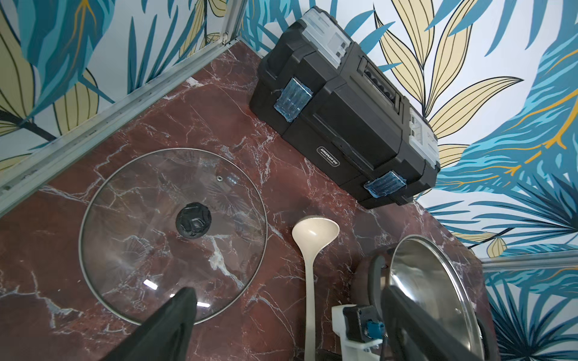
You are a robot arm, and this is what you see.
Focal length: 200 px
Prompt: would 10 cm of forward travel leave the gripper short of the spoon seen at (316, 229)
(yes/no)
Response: Yes

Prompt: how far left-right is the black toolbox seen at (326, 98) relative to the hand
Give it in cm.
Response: Right 6.6 cm

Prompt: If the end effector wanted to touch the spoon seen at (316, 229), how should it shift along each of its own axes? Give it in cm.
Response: Right 5.1 cm; down 15.9 cm; forward 23.2 cm

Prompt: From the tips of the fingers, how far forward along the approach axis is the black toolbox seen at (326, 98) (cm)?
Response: Roughly 31.1 cm

